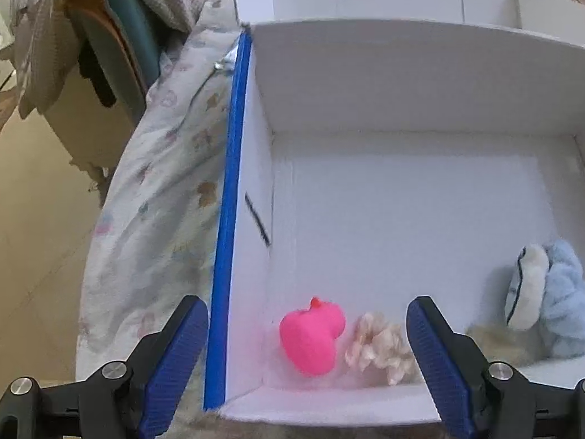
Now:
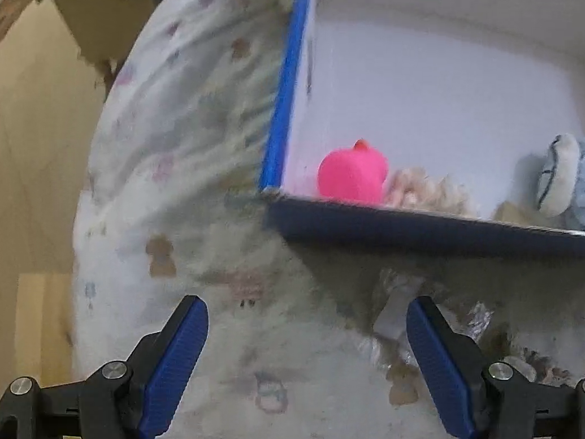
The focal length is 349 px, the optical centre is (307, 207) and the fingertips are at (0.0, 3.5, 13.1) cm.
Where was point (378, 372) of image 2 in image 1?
out of view
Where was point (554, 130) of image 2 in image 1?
[522, 234]
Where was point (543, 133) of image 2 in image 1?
[512, 236]
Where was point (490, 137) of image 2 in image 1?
[453, 261]
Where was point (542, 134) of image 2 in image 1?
[510, 237]
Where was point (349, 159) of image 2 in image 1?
[301, 324]
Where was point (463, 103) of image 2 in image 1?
[424, 228]
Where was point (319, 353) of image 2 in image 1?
out of view
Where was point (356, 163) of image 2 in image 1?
[307, 328]
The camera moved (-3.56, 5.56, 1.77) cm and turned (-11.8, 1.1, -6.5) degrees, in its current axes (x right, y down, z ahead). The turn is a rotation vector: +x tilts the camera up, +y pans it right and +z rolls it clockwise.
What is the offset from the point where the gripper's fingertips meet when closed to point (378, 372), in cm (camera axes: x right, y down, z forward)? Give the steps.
Match in image 1: out of view, so can't triangulate
Estimated depth ≈ 18.9 cm
Right of the camera ≈ 4.3 cm
Down from the camera ≈ 9.8 cm
Offset = (right, down, depth) - fingertips = (4.3, 9.8, 18.9) - (0.0, 3.5, 13.1) = (4.3, 6.3, 5.8) cm
Is that point where the fingertips would close? no
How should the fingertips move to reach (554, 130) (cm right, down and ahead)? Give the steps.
Match in image 1: (522, 234)
Lens distortion: too large to triangulate
Estimated depth ≈ 24.4 cm
Right of the camera ≈ 21.6 cm
Down from the camera ≈ -6.7 cm
Offset = (right, down, depth) - fingertips = (21.6, -6.7, 24.4) - (0.0, 3.5, 13.1) = (21.6, -10.2, 11.3) cm
Is that point where the fingertips would close? no
